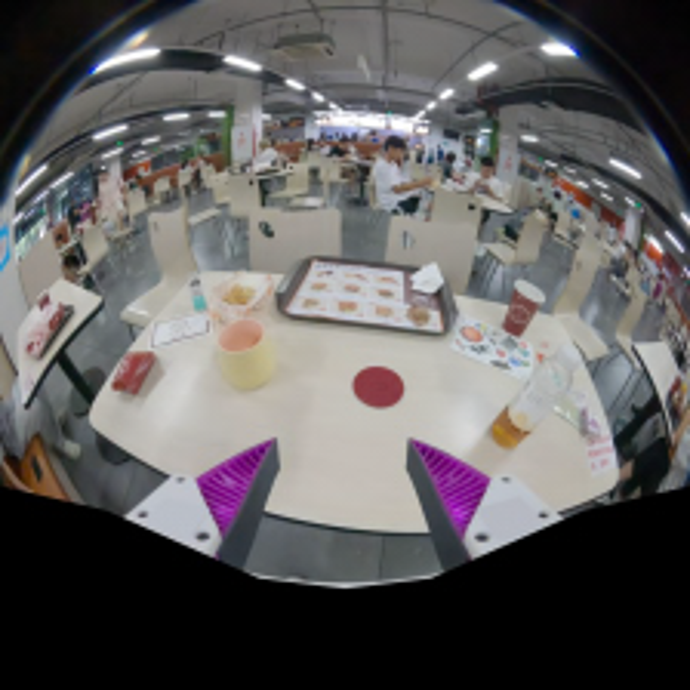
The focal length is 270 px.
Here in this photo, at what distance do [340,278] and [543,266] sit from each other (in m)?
3.997

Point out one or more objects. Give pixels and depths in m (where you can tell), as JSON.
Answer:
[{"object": "red packet", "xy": [133, 374], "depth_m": 0.406}, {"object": "patterned plate", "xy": [488, 346], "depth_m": 0.555}, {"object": "red round coaster", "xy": [377, 386], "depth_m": 0.466}, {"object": "clear jug", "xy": [531, 408]}, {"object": "red cup", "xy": [525, 309], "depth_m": 0.532}, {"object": "grey tray", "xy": [291, 288], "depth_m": 0.653}]

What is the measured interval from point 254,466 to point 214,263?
9.894 feet

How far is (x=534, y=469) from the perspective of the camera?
1.093 feet

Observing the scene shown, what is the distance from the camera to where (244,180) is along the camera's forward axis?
1877 mm

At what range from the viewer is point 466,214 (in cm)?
158.0

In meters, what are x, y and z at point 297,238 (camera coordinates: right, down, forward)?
(-0.174, -0.380, 0.912)

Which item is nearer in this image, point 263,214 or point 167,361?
point 167,361

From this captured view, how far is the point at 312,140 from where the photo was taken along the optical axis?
4.713 m

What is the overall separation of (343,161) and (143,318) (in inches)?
155.25

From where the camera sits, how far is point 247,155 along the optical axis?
5.340 metres

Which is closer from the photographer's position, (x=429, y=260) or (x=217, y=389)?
(x=217, y=389)

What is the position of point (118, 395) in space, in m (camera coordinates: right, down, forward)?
(-0.475, 0.108, 0.399)

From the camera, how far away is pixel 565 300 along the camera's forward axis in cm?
117.7

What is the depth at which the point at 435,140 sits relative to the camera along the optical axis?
520.8cm

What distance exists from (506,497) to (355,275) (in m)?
0.703

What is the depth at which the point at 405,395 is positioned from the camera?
17.87 inches

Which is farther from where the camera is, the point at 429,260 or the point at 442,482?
the point at 429,260
